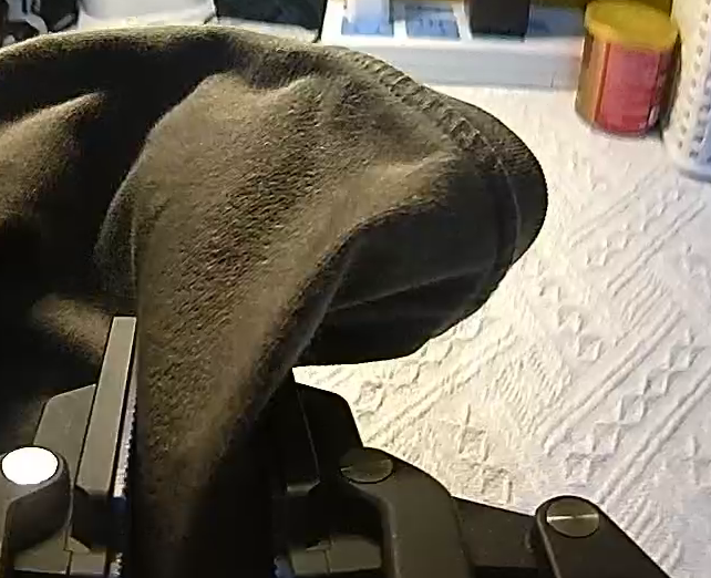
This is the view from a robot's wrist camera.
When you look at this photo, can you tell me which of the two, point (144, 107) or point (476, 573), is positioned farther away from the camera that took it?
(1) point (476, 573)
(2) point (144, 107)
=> 2
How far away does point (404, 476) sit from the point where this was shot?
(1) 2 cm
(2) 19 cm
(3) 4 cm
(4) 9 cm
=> 4
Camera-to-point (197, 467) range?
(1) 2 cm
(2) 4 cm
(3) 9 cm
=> 3
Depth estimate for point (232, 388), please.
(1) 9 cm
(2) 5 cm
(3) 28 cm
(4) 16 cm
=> 1
